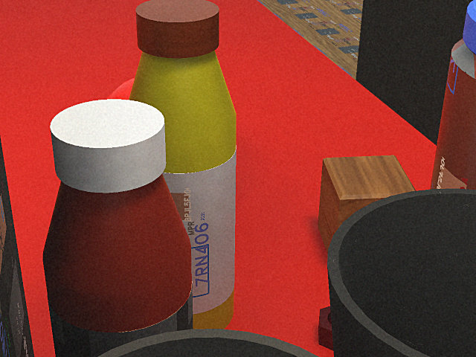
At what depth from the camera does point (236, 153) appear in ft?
1.570

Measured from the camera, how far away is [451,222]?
24.4cm

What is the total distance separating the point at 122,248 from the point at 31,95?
37.3cm

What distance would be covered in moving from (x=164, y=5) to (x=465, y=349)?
160 millimetres

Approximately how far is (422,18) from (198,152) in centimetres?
76.4

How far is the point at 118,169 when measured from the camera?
0.197 metres

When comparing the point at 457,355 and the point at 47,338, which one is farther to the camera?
the point at 47,338

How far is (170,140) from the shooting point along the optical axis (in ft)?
0.924

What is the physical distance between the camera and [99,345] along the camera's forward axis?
0.713 feet

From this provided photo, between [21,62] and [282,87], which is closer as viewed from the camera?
[282,87]

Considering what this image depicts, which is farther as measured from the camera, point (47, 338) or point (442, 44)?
point (442, 44)

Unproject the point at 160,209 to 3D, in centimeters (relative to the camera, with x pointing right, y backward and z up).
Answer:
(-2.1, -21.1, -0.8)

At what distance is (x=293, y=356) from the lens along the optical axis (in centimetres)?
17.4

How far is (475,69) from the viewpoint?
11.42 inches

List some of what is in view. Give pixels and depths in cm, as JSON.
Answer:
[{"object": "bottle", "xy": [114, 231], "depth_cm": 20.5}]

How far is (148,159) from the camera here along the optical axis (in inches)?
7.92

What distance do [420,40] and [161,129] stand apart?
2.778 feet

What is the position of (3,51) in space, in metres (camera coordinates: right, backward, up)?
(-0.189, -0.627, 0.102)
